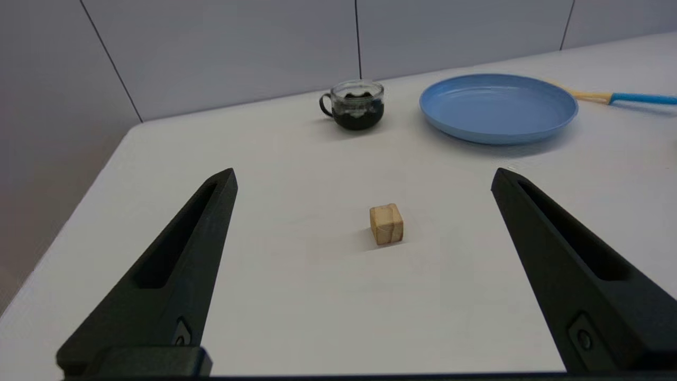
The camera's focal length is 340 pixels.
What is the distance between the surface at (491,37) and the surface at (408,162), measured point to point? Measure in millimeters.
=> 389 millimeters
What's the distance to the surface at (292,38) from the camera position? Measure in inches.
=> 22.5 inches
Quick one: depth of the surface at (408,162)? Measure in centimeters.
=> 41.4 centimeters
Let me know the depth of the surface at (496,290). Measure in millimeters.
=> 263 millimeters
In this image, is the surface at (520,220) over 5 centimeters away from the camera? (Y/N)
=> Y
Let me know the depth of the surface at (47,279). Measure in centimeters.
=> 32.4 centimeters
